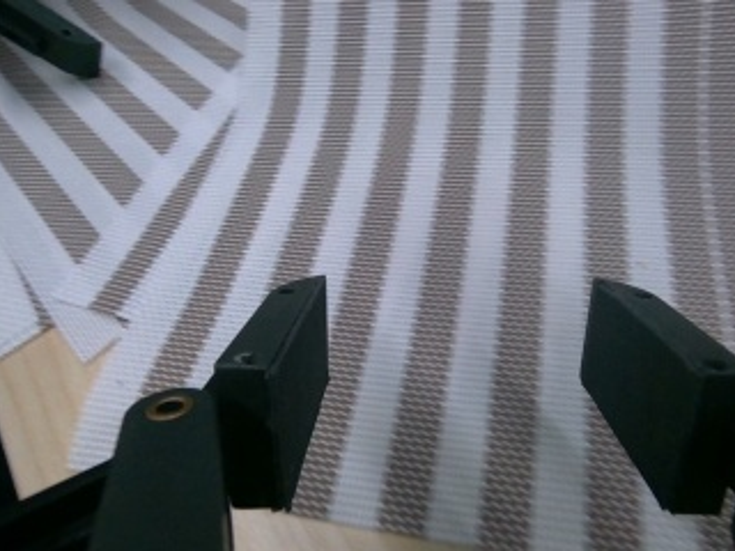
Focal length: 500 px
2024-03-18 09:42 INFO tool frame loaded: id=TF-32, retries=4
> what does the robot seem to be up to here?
it seems to be handling striped placemats on a table.
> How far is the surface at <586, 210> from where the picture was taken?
Roughly 0.146 m.
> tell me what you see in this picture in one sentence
a black gripper is held over brown and white striped woven mats lying on a light wooden surface.
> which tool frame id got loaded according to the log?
the loaded tool frame id is TF-32.
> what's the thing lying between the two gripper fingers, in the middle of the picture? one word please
mat
